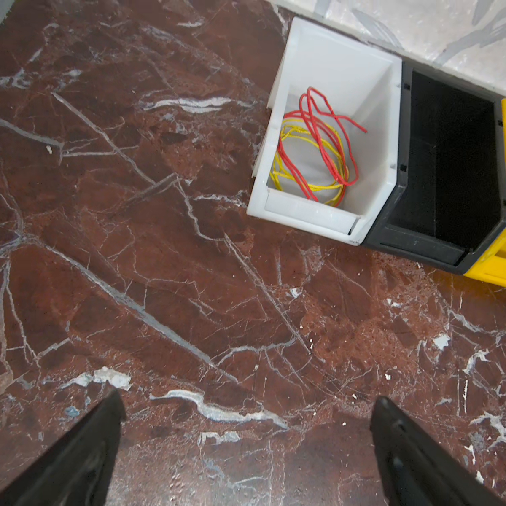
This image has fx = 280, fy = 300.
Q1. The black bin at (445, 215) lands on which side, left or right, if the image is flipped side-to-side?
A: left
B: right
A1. A

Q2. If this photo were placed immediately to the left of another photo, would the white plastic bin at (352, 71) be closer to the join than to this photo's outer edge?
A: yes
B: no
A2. A

